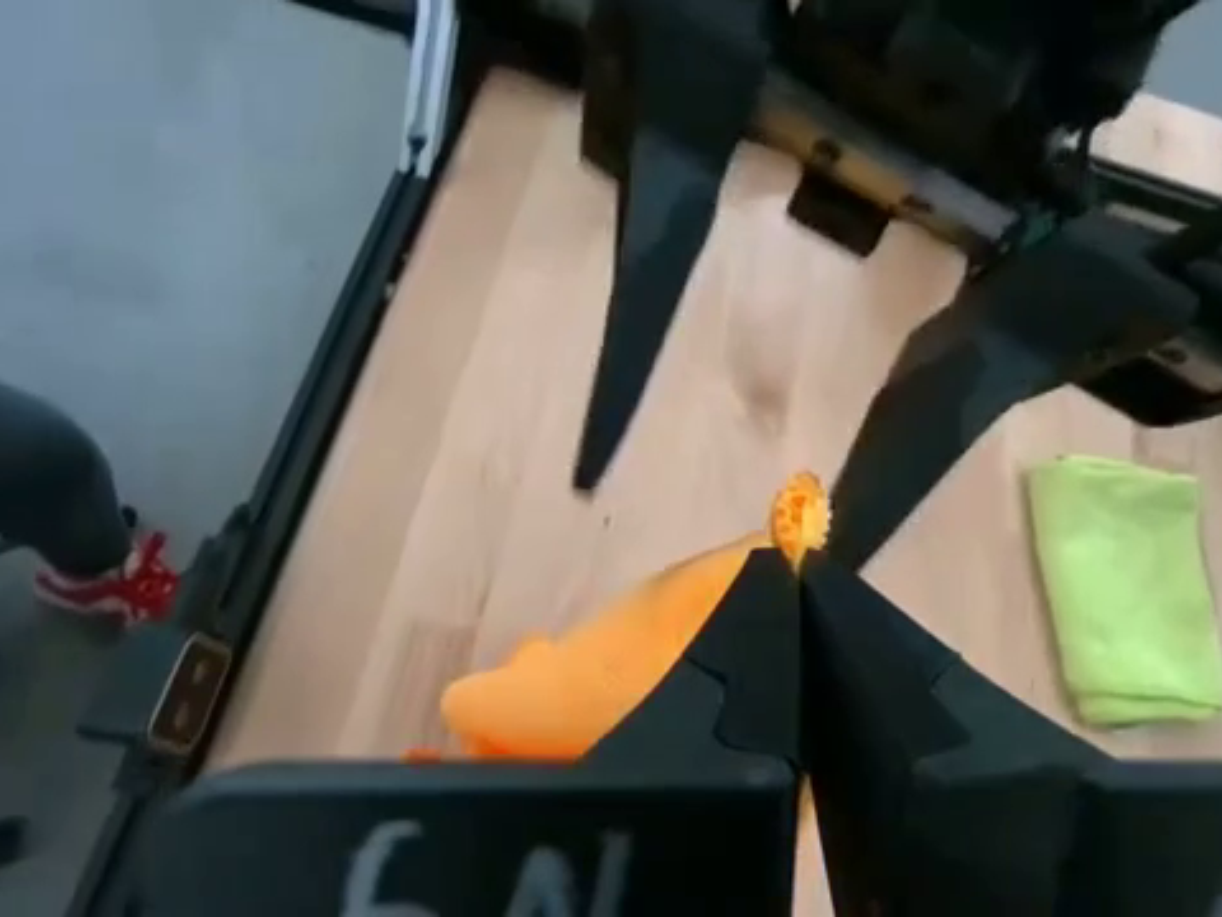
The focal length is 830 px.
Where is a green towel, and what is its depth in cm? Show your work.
Position in the image: (1113, 508)
Edges: (1108, 458), (1147, 720)
Apparent span = sqrt((1147 - 1108)**2 + (720 - 458)**2) = 265 px
True span ~ 15.7 cm
Distance from the camera = focal length * true span / apparent span = 830 * 15.7 / 265 = 49.2 cm
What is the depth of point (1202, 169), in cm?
68.4
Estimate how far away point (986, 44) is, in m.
0.144
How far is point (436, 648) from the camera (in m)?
0.398
